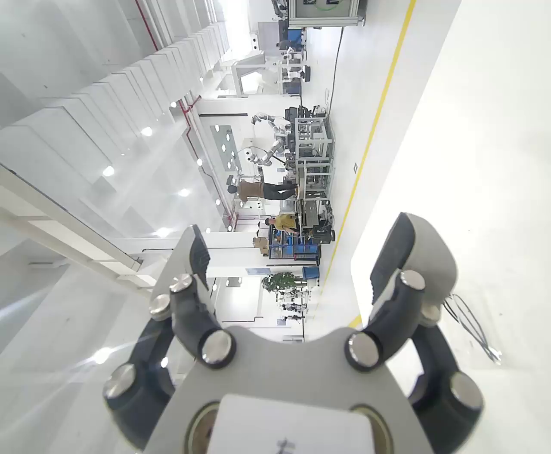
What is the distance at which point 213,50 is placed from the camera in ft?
19.188

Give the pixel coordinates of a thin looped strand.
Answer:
[471, 331]

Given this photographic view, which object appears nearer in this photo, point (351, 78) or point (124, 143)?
point (351, 78)

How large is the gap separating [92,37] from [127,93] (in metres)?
1.230

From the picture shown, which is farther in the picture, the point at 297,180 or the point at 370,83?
the point at 297,180

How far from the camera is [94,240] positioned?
2.947 metres

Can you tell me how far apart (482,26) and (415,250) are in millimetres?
373

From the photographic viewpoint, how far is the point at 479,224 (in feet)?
0.865

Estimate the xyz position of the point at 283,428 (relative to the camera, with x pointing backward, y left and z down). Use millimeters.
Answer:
(-42, 2, 48)

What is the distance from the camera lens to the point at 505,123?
0.229 meters

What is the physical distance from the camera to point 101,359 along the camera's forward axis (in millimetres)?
3592

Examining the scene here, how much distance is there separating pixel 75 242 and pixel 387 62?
460.4cm

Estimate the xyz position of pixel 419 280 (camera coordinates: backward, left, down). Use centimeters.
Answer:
(-7.4, -4.9, 2.6)

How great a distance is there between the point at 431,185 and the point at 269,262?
5769 mm

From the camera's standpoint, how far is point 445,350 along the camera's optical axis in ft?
0.227

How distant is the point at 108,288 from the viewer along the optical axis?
3773 mm

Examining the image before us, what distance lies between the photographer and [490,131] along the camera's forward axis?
0.247 meters

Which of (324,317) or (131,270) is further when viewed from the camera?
(324,317)
